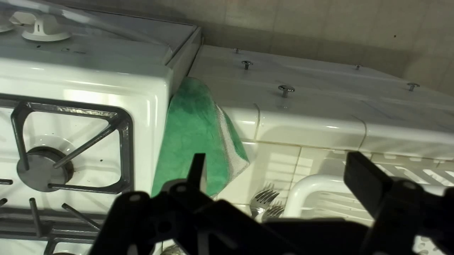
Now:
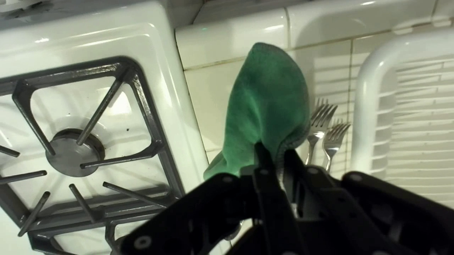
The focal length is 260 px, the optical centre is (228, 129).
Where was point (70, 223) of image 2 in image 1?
[13, 230]
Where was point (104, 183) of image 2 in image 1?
[63, 205]
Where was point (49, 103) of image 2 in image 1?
[37, 121]
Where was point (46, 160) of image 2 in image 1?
[15, 168]
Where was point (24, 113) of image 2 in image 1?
[16, 129]
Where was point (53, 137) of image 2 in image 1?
[29, 150]
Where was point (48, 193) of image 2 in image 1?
[5, 200]
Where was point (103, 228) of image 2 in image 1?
[44, 242]
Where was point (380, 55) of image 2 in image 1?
[307, 182]
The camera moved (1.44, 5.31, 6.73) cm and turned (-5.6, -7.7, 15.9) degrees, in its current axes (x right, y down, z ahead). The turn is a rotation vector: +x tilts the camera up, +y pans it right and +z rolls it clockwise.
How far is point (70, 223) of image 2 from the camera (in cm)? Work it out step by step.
Same point in image 1: (13, 230)
Lens distortion: small
Corrected for the turn = (13, 230) rotated by (5.6, 7.7, -15.9) degrees = (100, 238)
Parallax in x = 100 - 70 = 30 px
Pixels from centre = 100 - 228 = -128 px
Depth = (focal length * move right - pixels from centre * move ahead) / parallax = (260 * 1.44 - (-128) * 6.73) / 30 = (374.4 - (-861.44)) / 30 = 1235.84 / 30 = 41.2 cm
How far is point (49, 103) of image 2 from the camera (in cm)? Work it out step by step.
Same point in image 1: (37, 121)
Lens distortion: small
Corrected for the turn = (37, 121) rotated by (5.6, 7.7, -15.9) degrees = (87, 141)
Parallax in x = 87 - 49 = 38 px
Pixels from centre = 87 - 228 = -141 px
Depth = (focal length * move right - pixels from centre * move ahead) / parallax = (260 * 1.44 - (-141) * 6.73) / 38 = (374.4 - (-948.93)) / 38 = 1323.33 / 38 = 34.8 cm
